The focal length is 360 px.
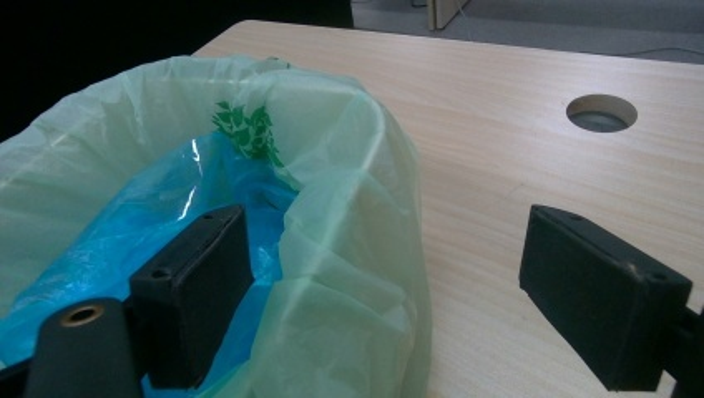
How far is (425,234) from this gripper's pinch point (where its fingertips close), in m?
0.156

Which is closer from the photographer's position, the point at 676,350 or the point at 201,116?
the point at 676,350

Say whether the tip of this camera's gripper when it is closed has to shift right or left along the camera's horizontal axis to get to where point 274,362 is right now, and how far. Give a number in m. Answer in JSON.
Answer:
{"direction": "left", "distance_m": 0.026}

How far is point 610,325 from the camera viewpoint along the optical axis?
6.9cm

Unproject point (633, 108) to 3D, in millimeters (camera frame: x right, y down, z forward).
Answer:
(231, -74, 293)

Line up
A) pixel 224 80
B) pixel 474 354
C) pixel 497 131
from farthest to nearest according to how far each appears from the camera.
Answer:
pixel 497 131 → pixel 474 354 → pixel 224 80

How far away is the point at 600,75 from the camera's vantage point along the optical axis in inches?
12.80

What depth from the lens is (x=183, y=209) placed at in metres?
0.184

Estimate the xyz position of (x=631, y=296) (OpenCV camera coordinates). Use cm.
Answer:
(5.0, 1.7, 6.4)

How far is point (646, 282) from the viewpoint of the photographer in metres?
0.062

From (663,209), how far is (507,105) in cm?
14.6

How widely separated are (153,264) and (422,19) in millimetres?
1995

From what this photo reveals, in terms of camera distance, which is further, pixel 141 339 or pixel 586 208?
pixel 586 208

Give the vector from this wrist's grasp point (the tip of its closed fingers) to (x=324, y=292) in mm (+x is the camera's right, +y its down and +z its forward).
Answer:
(-16, 17, -21)

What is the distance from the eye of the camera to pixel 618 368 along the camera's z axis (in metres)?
0.068

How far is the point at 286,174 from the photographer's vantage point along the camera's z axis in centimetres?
17.4

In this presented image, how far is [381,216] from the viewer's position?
111 millimetres

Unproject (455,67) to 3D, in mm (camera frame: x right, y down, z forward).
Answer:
(111, -140, 382)

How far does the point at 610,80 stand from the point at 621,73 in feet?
0.048

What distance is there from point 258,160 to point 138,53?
1.119 metres

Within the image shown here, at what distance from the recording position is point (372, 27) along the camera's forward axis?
1852mm

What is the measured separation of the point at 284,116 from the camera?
0.522 ft

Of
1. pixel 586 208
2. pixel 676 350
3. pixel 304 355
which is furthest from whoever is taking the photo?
pixel 586 208

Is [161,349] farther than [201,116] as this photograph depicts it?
No

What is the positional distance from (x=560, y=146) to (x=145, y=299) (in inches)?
11.97

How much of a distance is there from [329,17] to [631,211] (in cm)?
152.2

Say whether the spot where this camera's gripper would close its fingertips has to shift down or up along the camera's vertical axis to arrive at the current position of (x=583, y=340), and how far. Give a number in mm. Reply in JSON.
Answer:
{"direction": "down", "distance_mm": 24}
